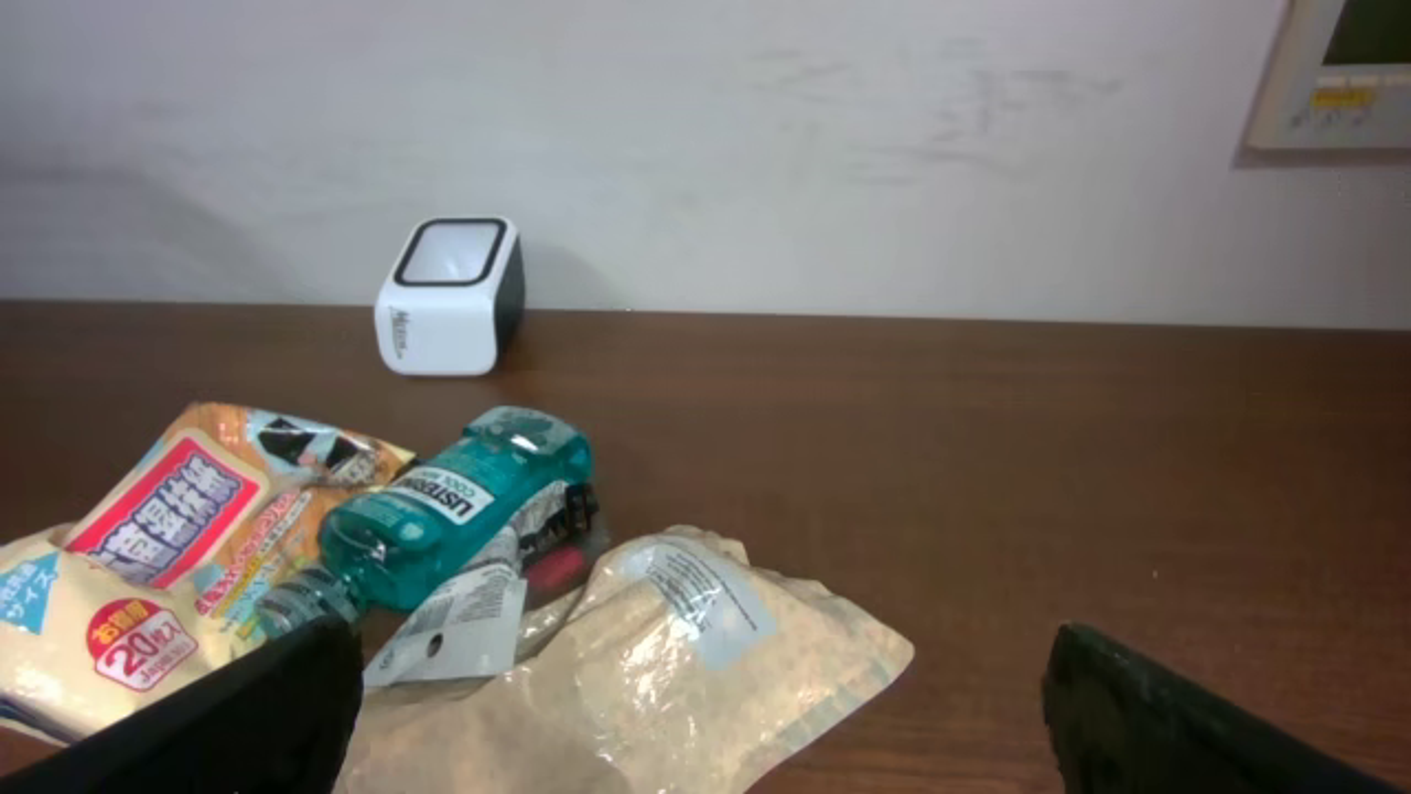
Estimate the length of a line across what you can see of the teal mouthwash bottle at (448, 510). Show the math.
Actual span ≈ 17.1 cm
Edges: (265, 627), (575, 430)
Span in pixels = √((575 - 265)² + (627 - 430)²) = 367 px
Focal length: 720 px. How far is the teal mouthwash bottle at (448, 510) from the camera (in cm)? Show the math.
Distance from the camera = focal length · actual span / span in pixels = 720 · 17.1 / 367 = 33.5 cm
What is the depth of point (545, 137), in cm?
57.3
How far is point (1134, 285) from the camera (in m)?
0.576
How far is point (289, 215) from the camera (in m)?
0.635
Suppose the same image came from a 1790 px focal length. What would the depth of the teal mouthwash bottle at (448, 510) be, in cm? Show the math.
Distance from the camera = focal length · actual span / span in pixels = 1790 · 17.1 / 367 = 83.4 cm
